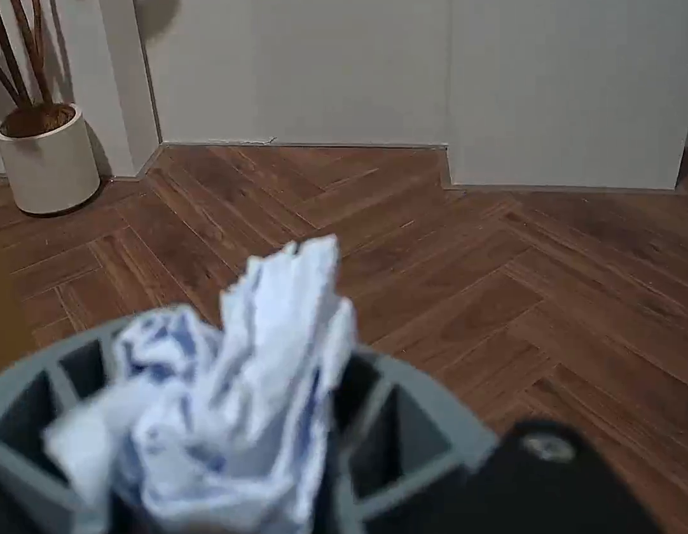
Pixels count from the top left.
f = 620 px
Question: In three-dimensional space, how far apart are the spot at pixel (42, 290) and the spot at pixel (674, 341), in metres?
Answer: Around 1.15 metres, point to point.

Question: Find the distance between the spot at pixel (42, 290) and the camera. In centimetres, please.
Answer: It's 120 centimetres away.

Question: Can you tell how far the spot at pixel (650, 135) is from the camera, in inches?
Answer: The spot at pixel (650, 135) sits about 54 inches away.

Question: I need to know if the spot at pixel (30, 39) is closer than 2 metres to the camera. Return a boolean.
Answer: true

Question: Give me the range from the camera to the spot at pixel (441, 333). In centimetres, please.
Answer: Estimated at 110 centimetres.

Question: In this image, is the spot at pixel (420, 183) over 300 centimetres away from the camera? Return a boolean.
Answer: false

